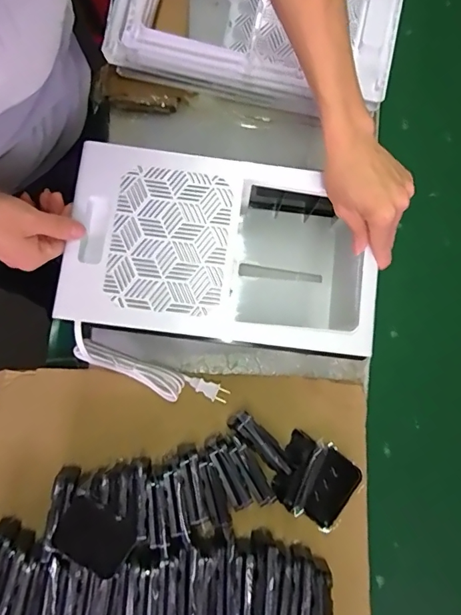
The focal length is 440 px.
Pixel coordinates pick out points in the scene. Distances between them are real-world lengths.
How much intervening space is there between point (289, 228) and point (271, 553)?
0.414 meters

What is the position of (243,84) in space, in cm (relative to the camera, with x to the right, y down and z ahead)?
(1.8, -31.4, 60.1)

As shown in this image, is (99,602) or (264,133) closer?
(99,602)

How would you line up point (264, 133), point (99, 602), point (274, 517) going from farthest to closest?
point (264, 133) > point (274, 517) > point (99, 602)

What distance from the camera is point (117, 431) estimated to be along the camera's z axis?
2.002 ft

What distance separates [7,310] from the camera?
1648mm

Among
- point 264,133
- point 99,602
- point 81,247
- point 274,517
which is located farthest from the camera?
point 264,133

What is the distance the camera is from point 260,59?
565 mm

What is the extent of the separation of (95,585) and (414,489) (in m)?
0.419

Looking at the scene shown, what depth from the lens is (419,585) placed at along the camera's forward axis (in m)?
0.613

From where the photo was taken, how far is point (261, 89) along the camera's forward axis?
60.2 cm

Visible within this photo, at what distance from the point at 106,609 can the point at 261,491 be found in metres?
0.216

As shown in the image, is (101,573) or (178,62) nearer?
(101,573)

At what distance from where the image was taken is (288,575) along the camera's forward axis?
21.21 inches

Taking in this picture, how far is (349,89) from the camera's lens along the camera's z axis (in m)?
0.409

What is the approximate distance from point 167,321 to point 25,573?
0.333 m

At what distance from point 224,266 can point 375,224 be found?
0.541 ft

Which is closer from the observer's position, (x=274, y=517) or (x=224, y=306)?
(x=224, y=306)

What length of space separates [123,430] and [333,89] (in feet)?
1.597

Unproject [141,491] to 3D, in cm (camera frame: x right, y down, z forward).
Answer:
(-10.5, 21.6, 54.6)

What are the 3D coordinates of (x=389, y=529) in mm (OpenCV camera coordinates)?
(213, 296, 622)

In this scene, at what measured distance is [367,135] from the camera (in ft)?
1.417

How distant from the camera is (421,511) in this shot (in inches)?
24.34
